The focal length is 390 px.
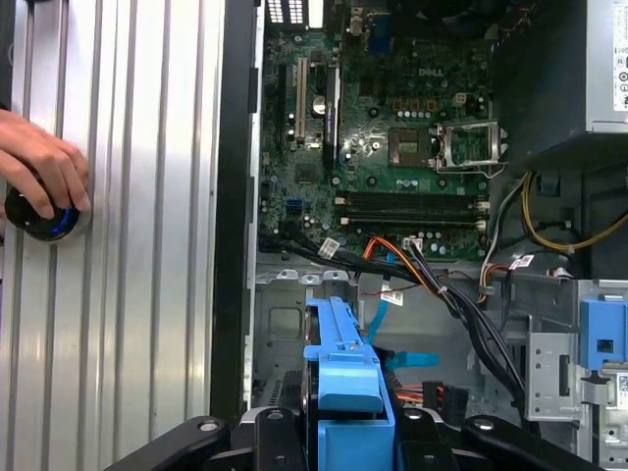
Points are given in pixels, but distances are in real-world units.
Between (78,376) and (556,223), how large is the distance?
554 millimetres

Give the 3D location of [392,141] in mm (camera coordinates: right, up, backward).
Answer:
(86, 105, -416)

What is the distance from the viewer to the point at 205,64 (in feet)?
1.456

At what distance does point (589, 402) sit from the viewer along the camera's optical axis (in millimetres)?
267

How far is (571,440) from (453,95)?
33.2 cm

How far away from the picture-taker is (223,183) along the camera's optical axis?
26.0 cm

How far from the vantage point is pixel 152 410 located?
42.9 centimetres

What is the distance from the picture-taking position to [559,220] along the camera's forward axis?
421mm

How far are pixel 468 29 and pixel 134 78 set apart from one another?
0.360 m

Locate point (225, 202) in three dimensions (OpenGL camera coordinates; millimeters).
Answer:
(-58, 25, -260)

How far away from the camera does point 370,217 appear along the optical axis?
1.329 feet

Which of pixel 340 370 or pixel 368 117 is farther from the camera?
pixel 368 117

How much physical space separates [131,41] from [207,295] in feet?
1.005

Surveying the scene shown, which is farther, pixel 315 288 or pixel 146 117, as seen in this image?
pixel 146 117

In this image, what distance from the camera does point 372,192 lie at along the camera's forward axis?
409 millimetres

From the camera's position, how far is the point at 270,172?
16.44 inches

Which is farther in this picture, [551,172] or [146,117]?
[146,117]
